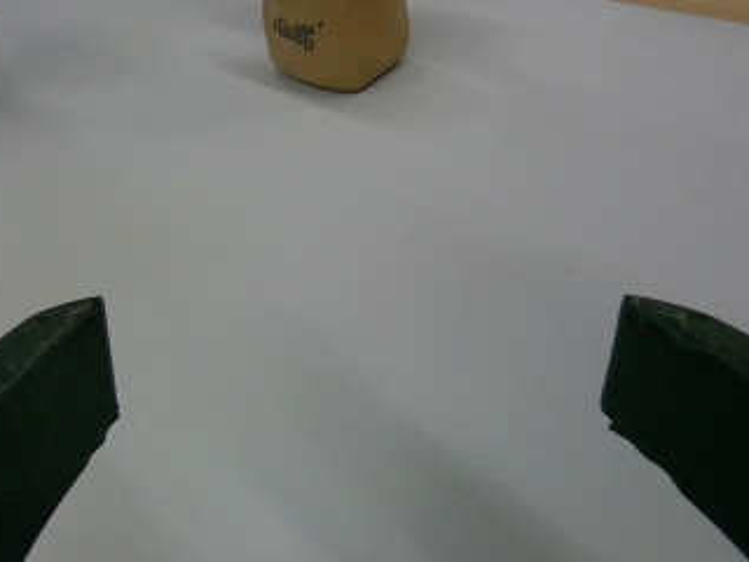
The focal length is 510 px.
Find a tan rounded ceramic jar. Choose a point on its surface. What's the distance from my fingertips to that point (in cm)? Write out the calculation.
Where the fingertips would meet: pixel (350, 319), depth ~ 11.2 cm
Tan rounded ceramic jar: pixel (338, 40), depth ~ 26.0 cm
Ahead = object depth - fingertip depth = 26.0 - 11.2 = 14.8 cm
Right of the fingertips ~ 0.6 cm
Down from the fingertips ~ -13.2 cm
Total distance = sqrt(ahead**2 + right**2 + down**2) = sqrt(14.8**2 + 0.6**2 + (-13.2)**2) = 19.8 cm
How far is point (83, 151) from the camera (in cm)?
28.4
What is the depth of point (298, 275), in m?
0.20
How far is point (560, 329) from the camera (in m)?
0.17
